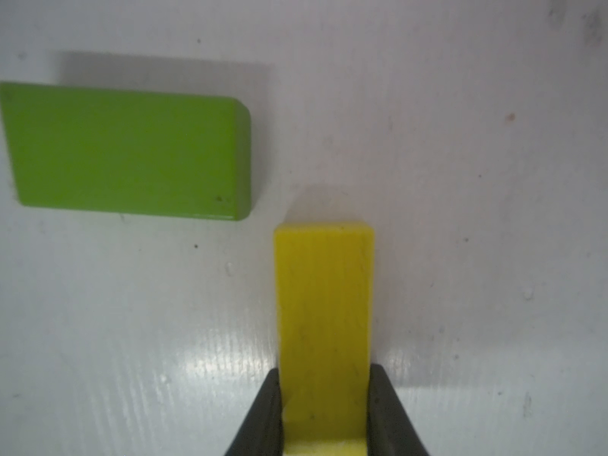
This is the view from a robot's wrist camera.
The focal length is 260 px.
Q: From the yellow block seen at (x=323, y=299), how far is the green block seen at (x=124, y=152)?
A: 65 millimeters
Q: Under 100 millimeters from the camera, the point at (x=215, y=160)? Return a boolean.
A: True
Q: distance from camera to the yellow block seen at (x=323, y=299)?
A: 75 millimeters
